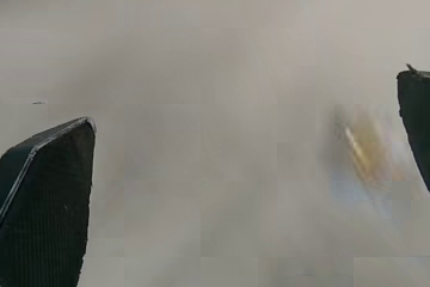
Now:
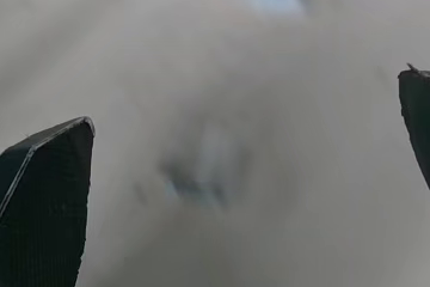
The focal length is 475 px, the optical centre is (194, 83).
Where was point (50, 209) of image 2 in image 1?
on the gripper
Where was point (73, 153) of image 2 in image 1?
on the gripper
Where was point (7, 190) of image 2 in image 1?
on the gripper
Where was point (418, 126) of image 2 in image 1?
on the gripper
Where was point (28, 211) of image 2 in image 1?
on the gripper
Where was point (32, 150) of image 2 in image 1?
on the gripper
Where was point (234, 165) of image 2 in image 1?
out of view
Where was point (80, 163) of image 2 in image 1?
on the gripper
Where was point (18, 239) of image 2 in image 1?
on the gripper
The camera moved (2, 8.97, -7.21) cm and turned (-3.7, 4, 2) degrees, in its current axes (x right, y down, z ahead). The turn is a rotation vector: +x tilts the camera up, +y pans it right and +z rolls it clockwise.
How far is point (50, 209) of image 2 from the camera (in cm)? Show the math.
Match in image 1: it moves with the camera, so can't triangulate
Depth by eye ~ 7.8 cm
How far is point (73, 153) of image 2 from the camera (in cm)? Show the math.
Match in image 1: it moves with the camera, so can't triangulate
Depth by eye ~ 9.2 cm
